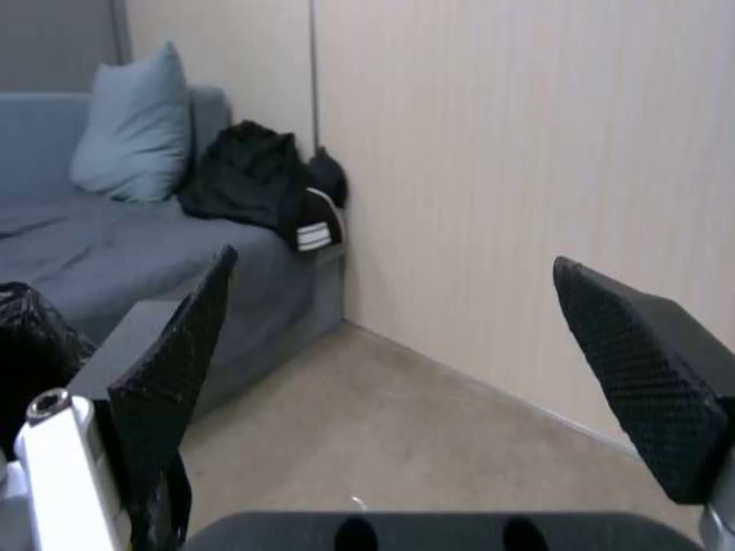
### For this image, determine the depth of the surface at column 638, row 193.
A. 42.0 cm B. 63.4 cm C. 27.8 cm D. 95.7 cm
B

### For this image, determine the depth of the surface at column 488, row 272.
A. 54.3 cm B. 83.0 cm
B

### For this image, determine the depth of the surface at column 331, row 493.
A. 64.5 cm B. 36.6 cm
A

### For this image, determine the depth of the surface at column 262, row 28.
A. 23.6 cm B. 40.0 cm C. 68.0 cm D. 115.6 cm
D

